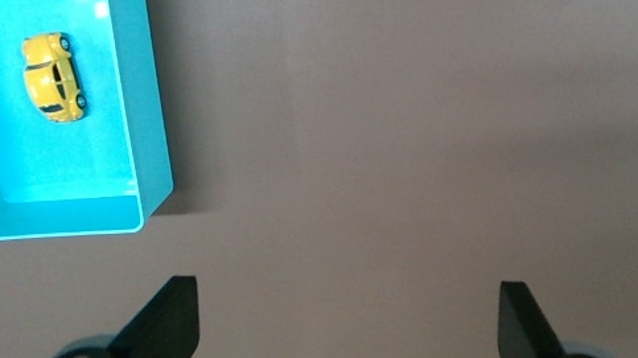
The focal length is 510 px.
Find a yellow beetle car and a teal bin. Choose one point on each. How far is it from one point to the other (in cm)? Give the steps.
Yellow beetle car: pixel (54, 77), depth: about 58.1 cm
Teal bin: pixel (140, 85), depth: about 56.1 cm
Gap in the image plane: about 10.9 cm
Depth gap = 58.1 - 56.1 = 2.0 cm
Straight-line distance = sqrt(gap in the image plane^2 + depth gap^2) = sqrt(10.9^2 + 2.0^2) = 11.1 cm
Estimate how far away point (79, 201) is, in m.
0.633
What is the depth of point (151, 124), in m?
0.581
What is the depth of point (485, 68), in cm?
60.0
